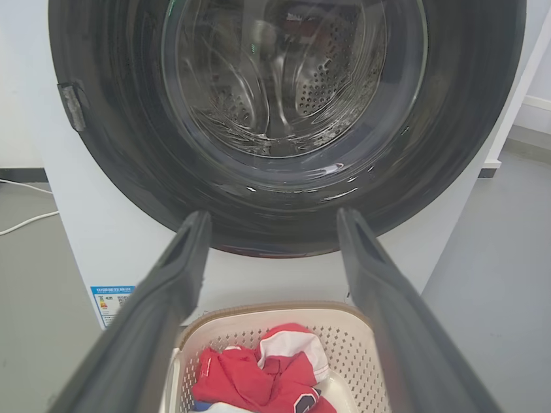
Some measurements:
If you measured straight from pixel 234,402 to pixel 86,105 with a ruler, what would you get? No need to be exact.
Between pixel 234,402 and pixel 86,105, the distance is 0.40 metres.

Distance of pixel 139,248 relative to pixel 414,32? No need to be exact.
The distance separating pixel 414,32 and pixel 139,248 is roughly 0.47 metres.

Work out how far pixel 414,32 is from the camera's viewpoint. No need to be exact.
The z-distance from the camera to pixel 414,32 is 0.35 metres.

Depth of pixel 533,122 from the viewer? No need to be exact.
The range from the camera to pixel 533,122 is 1.58 metres.

